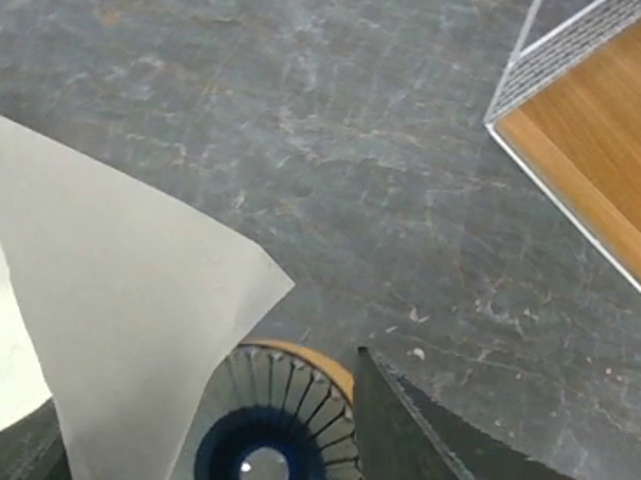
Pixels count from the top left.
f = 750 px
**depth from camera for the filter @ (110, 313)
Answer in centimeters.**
12.3 cm

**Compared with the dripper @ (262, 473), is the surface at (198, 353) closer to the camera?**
yes

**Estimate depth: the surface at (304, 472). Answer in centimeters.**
33.6 cm

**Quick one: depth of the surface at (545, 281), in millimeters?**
506 mm

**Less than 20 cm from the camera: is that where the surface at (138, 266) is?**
yes

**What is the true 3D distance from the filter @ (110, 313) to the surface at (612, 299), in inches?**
17.3 in

